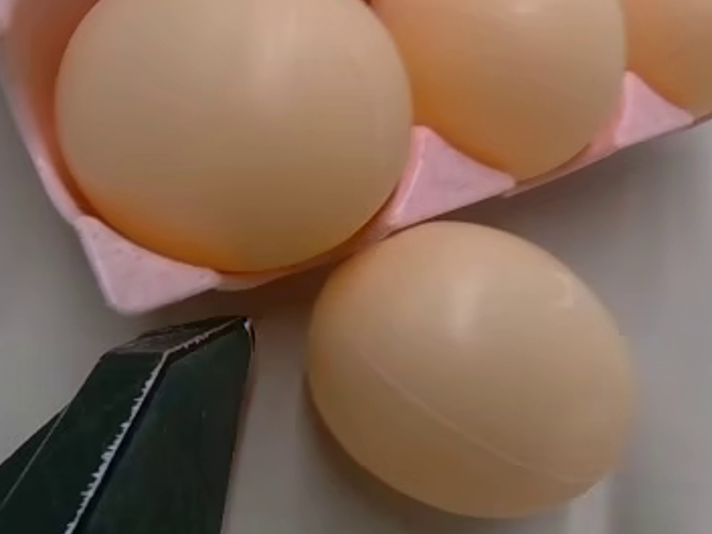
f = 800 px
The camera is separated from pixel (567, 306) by 10.0cm.
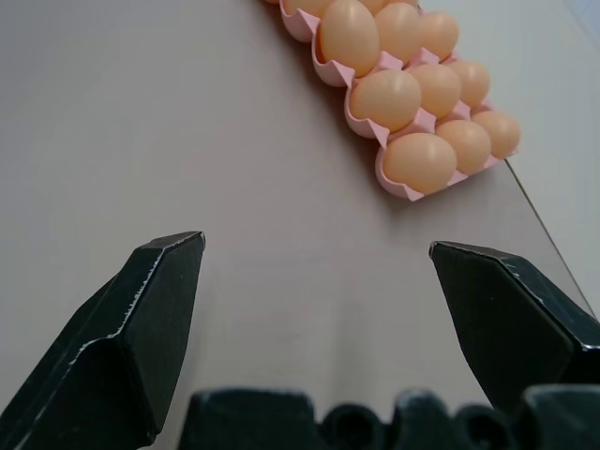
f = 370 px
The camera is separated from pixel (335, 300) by 19.5cm.
